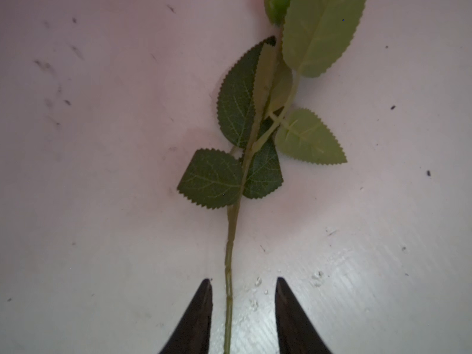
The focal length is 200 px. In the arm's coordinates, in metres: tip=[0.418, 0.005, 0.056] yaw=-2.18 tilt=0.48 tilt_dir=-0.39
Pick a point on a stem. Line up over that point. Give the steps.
Stem: at (230, 276)
Spot straight below the gripper: (244, 256)
Gap right in the image ≈ -0.010 m
Gap up in the image ≈ -0.013 m
Image right, in the arm's axes = (cos(yaw), sin(yaw)) = (cos(-2.18), sin(-2.18)) = (-0.572, -0.820)
Image up, in the arm's axes = (-sin(yaw), cos(yaw)) = (0.820, -0.572)
Move = gap right × image right + gap up × image up = -0.010 × (-0.572, -0.820) + (-0.013) × (0.820, -0.572) = (-0.005, 0.016) m
Target = tip + move = (0.418, 0.005) + (-0.005, 0.016) = (0.413, 0.021) m
Distance to move = √((-0.005)² + 0.016²) = 0.017 m
Already lined up (within 0.02 m)? 0.017 < 0.02, so yes
